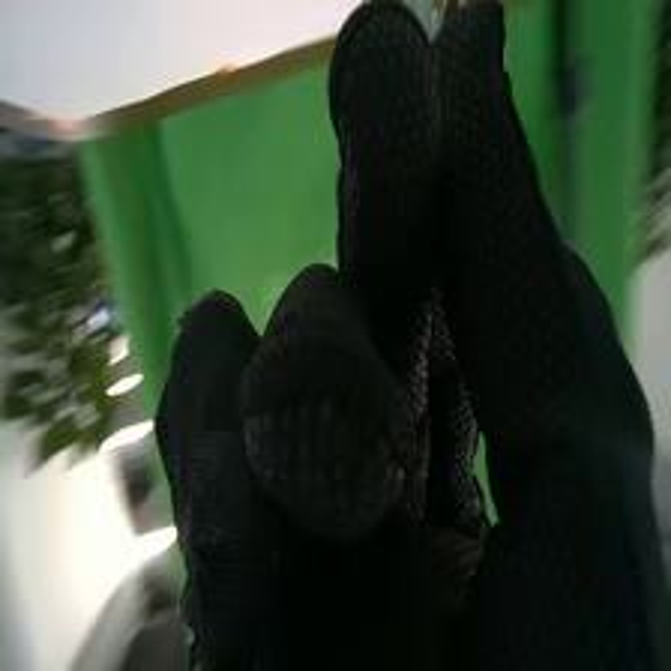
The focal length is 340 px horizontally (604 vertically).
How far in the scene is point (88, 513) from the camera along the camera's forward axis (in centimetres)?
264.2

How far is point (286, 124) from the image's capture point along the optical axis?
3.947 ft

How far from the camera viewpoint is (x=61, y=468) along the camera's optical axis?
2.45m

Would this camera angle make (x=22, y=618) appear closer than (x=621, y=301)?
No

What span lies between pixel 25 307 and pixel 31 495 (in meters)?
0.72

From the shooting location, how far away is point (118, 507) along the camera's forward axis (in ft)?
9.58

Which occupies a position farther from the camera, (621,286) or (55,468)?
(55,468)

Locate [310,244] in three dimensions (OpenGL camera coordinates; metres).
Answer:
(-0.108, 0.188, -1.275)

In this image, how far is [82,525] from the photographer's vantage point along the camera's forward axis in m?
2.60

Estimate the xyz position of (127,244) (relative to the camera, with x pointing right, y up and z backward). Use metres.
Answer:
(-0.744, 0.176, -1.182)

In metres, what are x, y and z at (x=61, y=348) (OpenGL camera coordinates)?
(-1.924, -0.062, -2.325)

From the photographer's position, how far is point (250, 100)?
118.2 cm

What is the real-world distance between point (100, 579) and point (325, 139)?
2.89m

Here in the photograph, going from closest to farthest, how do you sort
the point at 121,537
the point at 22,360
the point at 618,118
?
the point at 618,118 → the point at 22,360 → the point at 121,537

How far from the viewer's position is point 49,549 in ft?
7.74

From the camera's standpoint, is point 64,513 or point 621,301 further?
point 64,513

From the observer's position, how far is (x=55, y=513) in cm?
240.4

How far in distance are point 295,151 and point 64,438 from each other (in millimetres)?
2254

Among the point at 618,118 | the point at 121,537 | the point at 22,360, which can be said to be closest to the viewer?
the point at 618,118

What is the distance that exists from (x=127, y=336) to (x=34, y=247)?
5.015ft

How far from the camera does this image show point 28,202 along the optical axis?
6.964ft

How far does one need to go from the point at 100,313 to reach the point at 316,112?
216.3 centimetres

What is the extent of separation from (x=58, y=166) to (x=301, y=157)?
201.8 centimetres
